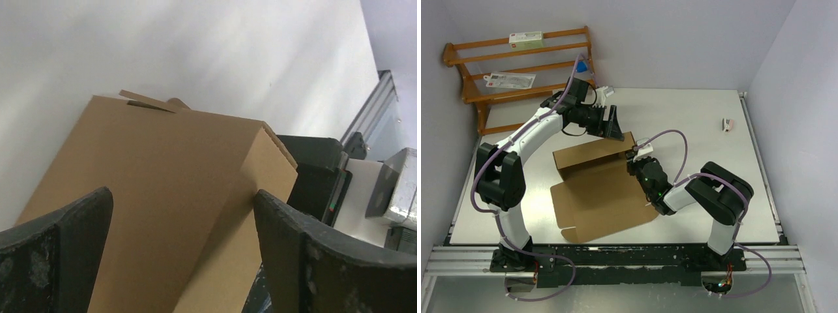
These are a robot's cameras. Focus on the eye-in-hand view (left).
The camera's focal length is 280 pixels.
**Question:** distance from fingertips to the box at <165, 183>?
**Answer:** 0.5 in

